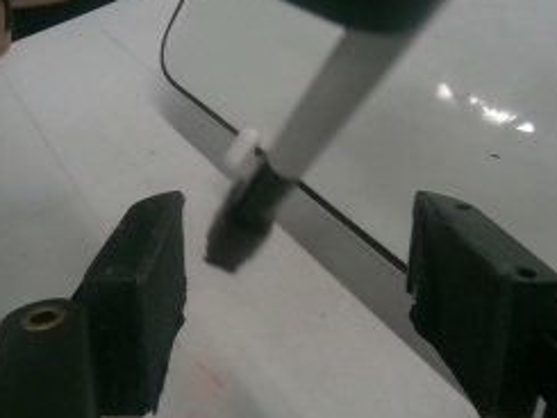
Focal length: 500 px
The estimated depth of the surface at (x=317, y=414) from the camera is 18.1 cm.
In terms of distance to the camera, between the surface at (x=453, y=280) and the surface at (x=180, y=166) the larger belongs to the surface at (x=180, y=166).
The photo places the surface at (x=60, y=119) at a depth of 34.1 cm.
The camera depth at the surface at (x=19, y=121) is 34.6 cm.
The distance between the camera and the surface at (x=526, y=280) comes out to 7.4 cm.
